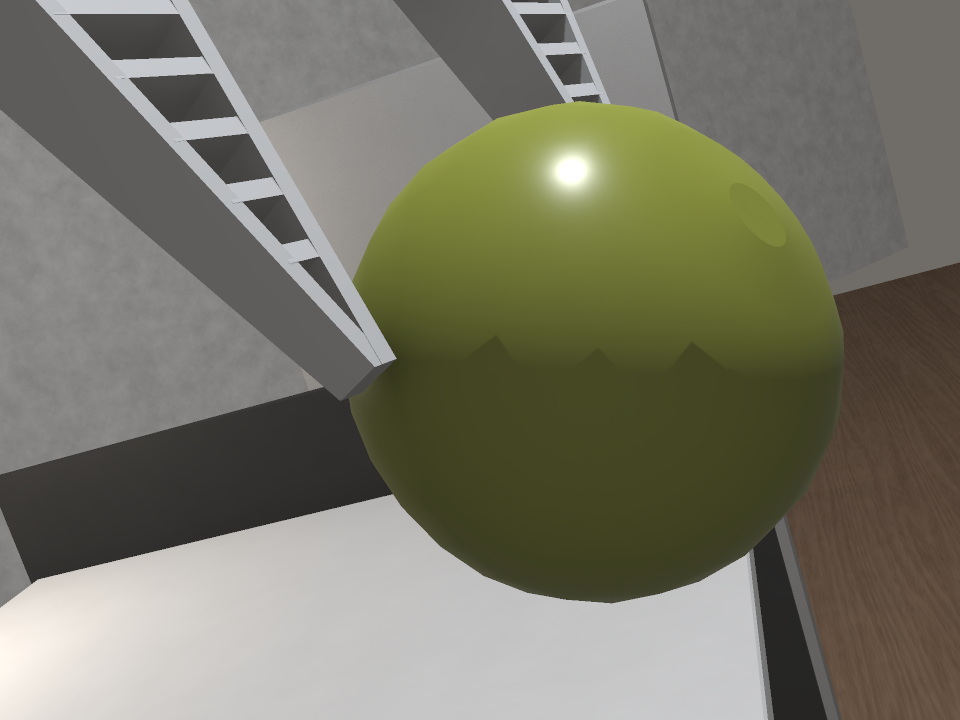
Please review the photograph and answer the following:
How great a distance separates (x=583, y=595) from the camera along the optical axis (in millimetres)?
168

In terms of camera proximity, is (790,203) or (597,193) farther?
(790,203)

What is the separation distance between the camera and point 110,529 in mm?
1397

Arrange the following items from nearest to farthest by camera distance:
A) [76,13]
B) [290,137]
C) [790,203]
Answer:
1. [76,13]
2. [290,137]
3. [790,203]

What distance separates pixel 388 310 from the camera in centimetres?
16.0

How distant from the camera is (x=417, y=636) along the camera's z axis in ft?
2.910

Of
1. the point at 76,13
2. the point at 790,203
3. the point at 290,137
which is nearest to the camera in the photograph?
the point at 76,13

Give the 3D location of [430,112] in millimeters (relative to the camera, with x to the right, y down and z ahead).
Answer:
(-57, -285, 1271)

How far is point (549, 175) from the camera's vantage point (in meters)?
0.154

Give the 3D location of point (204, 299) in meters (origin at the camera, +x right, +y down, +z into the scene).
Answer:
(-0.850, -0.187, 3.399)

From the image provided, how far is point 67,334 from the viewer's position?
3209mm

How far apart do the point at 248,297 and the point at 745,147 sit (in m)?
4.501

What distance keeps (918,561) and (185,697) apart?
1.558 m

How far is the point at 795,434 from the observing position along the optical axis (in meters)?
0.157

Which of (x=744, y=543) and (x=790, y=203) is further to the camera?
(x=790, y=203)

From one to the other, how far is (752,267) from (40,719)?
0.968 meters

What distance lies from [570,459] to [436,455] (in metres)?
0.020

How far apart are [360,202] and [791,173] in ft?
11.793

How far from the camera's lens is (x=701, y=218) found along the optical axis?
0.503ft

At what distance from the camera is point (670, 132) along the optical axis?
0.165 meters

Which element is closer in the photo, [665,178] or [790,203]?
[665,178]

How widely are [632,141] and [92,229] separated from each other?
130.26 inches

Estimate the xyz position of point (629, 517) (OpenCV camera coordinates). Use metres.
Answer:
(0.021, 0.022, 0.151)
